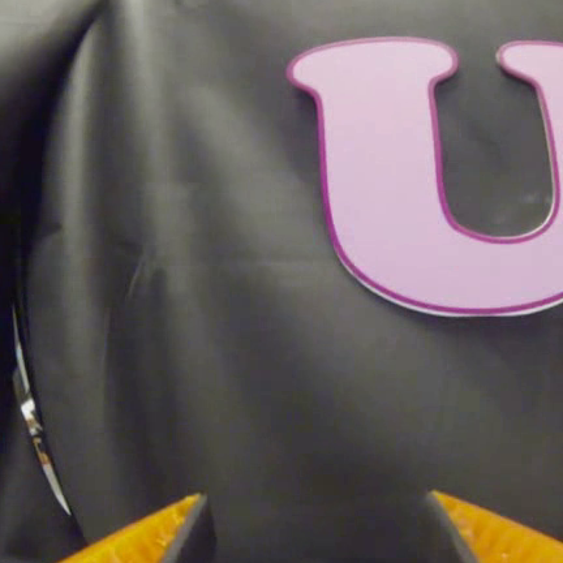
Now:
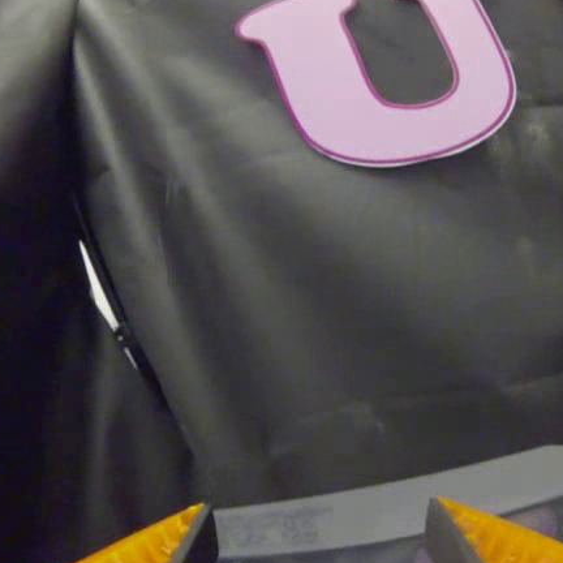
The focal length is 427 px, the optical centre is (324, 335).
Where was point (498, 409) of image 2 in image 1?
hidden
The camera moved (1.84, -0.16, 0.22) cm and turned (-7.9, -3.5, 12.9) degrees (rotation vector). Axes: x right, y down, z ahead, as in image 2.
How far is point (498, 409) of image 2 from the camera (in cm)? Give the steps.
Match in image 1: hidden, so can't triangulate
Depth ≈ 34.8 cm
